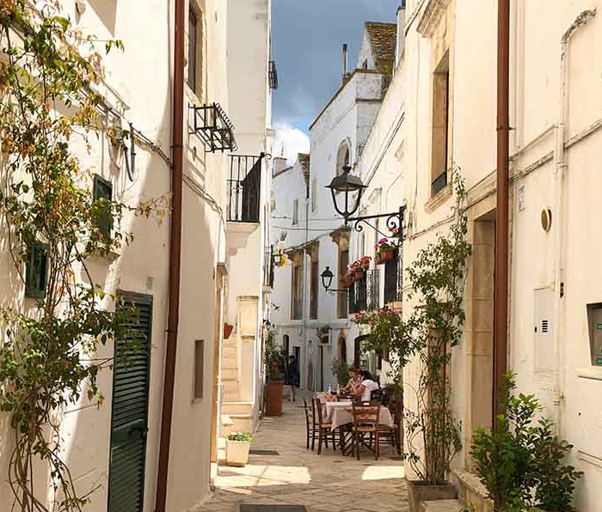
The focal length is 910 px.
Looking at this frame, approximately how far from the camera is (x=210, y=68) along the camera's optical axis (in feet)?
33.6

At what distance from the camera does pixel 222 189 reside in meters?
11.8

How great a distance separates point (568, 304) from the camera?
5.62 metres

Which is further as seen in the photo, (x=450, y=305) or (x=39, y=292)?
(x=450, y=305)

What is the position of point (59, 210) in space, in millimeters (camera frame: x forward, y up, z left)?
(4136, 205, 1095)

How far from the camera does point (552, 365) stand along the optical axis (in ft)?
19.3

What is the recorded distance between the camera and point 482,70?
26.6 ft

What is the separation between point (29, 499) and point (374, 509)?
589 centimetres

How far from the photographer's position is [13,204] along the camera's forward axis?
13.4ft

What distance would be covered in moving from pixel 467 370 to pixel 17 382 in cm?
527

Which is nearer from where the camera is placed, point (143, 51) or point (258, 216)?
point (143, 51)

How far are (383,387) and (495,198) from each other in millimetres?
12206

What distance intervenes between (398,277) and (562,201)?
10.6 meters

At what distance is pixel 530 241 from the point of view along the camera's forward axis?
651 centimetres

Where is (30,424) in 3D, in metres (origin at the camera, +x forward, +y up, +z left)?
(4.25, -0.79, 1.26)

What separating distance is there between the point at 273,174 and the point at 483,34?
34.3m

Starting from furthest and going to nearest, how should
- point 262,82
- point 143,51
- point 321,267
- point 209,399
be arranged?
point 321,267 > point 262,82 > point 209,399 > point 143,51

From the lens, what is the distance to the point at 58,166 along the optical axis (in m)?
4.12

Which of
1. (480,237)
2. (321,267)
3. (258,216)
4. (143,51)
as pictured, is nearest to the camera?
(143,51)

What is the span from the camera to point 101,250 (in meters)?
4.71

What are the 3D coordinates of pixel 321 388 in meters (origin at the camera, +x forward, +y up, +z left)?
(33.93, -4.97, -0.76)

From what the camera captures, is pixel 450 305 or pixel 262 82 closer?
pixel 450 305

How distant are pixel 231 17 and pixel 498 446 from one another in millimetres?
16124
